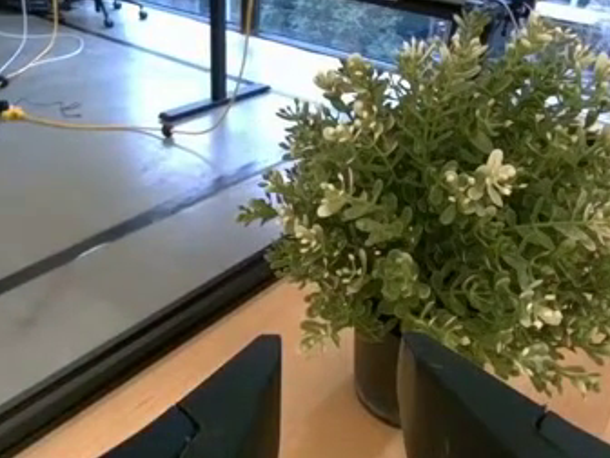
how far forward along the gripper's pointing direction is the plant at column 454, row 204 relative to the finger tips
Something like 0.126 meters.
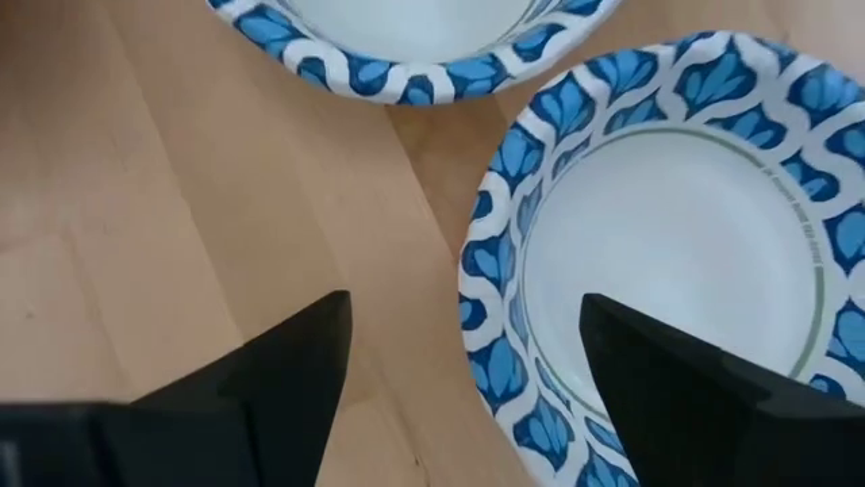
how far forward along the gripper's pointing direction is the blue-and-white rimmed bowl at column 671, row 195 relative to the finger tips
Something like 0.092 meters.
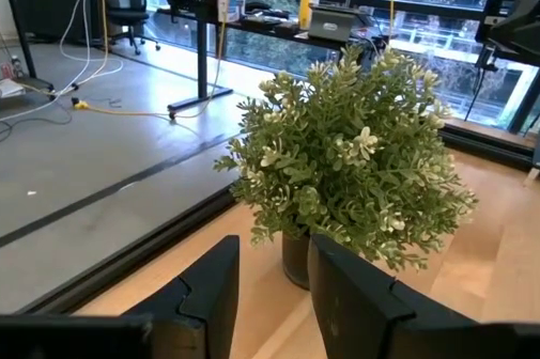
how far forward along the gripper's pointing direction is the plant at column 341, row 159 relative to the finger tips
Something like 0.126 meters.
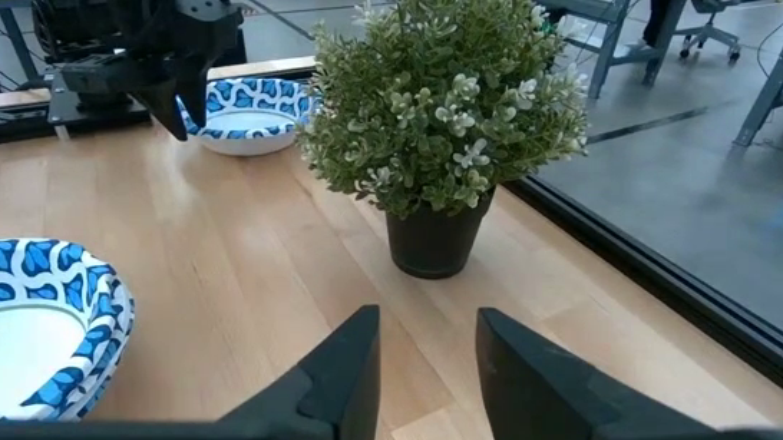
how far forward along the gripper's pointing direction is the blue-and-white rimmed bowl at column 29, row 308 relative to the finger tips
Something like 0.179 meters.
